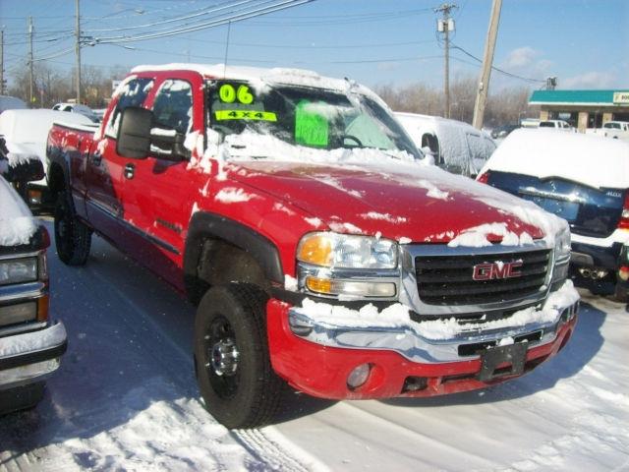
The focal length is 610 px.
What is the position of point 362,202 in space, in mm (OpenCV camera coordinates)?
(229, -163, 2914)

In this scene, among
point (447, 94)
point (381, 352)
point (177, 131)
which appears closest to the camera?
point (381, 352)

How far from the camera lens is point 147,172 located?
4176mm

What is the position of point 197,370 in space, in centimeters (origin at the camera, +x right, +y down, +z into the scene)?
(-65, 75, 337)

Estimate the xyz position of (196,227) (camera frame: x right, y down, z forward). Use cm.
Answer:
(-67, -5, 344)

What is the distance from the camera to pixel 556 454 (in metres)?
3.13

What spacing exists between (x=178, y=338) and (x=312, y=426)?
152 cm

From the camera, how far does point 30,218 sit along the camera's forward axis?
2.67m

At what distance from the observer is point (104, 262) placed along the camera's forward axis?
646cm

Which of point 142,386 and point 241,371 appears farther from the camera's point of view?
point 142,386

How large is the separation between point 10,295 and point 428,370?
1.82m

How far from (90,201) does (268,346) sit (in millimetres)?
3150

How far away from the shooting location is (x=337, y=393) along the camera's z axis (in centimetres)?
272

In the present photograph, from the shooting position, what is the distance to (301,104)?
13.8 ft

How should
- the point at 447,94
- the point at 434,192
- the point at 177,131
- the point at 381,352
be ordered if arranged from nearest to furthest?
the point at 381,352 < the point at 434,192 < the point at 177,131 < the point at 447,94

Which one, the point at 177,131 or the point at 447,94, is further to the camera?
the point at 447,94

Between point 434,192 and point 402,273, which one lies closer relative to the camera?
point 402,273

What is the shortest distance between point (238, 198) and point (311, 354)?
0.95 m

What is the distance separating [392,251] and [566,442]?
157cm

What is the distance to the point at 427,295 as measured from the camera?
2.76m

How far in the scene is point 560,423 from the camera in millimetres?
3512

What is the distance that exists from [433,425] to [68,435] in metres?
1.92

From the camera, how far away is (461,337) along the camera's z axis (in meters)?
2.78
